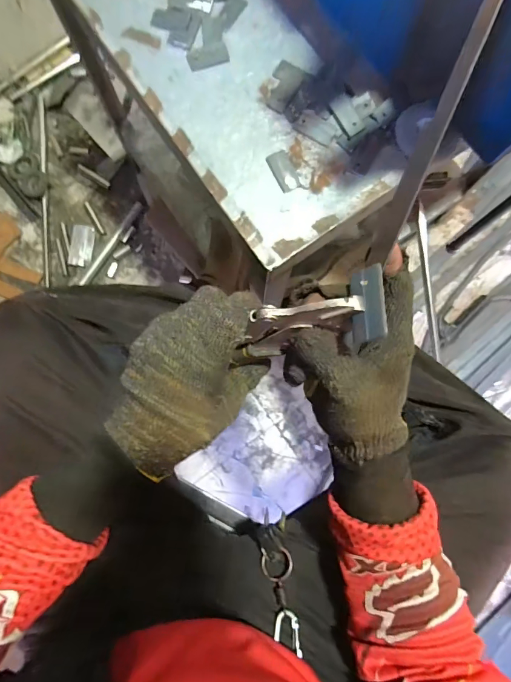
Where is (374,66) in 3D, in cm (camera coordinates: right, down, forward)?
(14.1, -32.4, 45.1)

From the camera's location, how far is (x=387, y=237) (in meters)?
0.264

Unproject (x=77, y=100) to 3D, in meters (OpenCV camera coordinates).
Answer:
(-0.466, -0.628, 0.999)

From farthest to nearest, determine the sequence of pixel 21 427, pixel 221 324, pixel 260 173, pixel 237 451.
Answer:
pixel 237 451 → pixel 260 173 → pixel 21 427 → pixel 221 324

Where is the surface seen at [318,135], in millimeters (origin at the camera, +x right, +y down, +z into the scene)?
(75, -244, 454)

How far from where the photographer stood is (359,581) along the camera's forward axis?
0.325 metres

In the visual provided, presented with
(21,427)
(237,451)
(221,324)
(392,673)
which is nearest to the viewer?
(221,324)

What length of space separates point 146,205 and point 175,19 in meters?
0.536

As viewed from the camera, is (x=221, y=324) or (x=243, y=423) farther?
(x=243, y=423)

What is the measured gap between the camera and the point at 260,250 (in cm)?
43.0

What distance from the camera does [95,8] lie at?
0.473 metres

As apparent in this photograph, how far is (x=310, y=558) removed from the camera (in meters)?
0.416

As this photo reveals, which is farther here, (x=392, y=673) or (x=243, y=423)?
(x=243, y=423)

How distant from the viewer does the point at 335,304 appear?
9.66 inches

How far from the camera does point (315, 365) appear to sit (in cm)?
27.4

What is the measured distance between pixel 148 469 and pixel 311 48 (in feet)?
1.673

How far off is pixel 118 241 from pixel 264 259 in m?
0.662

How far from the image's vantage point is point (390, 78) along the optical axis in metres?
0.450

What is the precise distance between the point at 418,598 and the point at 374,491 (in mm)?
90

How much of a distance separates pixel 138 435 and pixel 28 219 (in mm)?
918

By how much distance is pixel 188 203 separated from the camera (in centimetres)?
82.7

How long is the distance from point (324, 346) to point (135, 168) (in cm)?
91.0

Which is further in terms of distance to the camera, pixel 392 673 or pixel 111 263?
pixel 111 263
